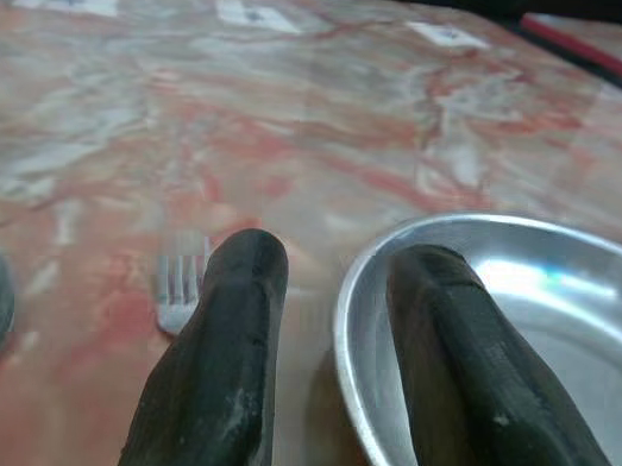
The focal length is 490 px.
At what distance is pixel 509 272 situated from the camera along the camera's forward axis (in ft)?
0.778

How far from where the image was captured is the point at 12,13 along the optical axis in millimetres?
474

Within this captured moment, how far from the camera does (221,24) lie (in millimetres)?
561

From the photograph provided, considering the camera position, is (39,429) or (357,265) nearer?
(39,429)

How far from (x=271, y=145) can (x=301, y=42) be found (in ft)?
0.889

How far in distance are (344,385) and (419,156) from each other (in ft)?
0.815

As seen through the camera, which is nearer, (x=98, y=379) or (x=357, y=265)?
(x=98, y=379)

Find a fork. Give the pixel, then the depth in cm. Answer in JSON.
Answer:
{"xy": [180, 290], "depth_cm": 21.2}

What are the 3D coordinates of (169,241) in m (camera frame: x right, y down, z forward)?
(-0.070, 0.005, 0.238)

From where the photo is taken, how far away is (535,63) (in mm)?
676

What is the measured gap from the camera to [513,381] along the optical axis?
0.202ft

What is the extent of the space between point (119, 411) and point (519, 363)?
144 millimetres

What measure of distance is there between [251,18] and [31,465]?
0.568 meters

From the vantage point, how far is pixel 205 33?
0.521m

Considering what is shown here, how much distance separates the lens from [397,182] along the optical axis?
326mm

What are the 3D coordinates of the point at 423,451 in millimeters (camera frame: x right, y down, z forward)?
(19, 36, 79)

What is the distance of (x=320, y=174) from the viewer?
1.041 feet

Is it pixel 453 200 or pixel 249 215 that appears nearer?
pixel 249 215
